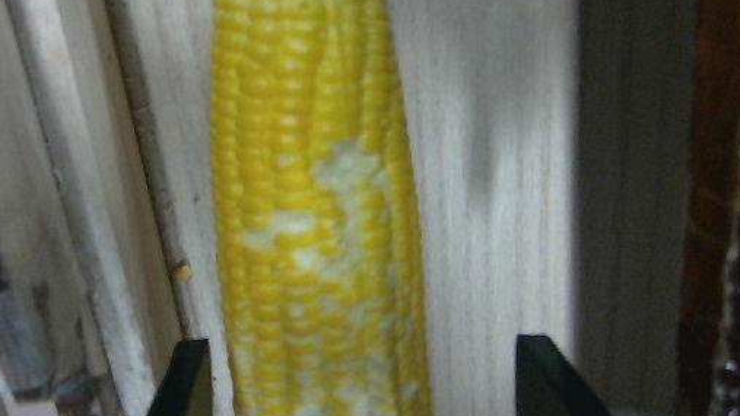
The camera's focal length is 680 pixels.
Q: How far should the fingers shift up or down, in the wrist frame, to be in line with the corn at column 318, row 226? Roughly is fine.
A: Approximately 5cm up.
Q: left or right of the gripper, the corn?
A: Left, as far as I can tell.
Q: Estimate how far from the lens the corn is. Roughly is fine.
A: 11cm from the camera.
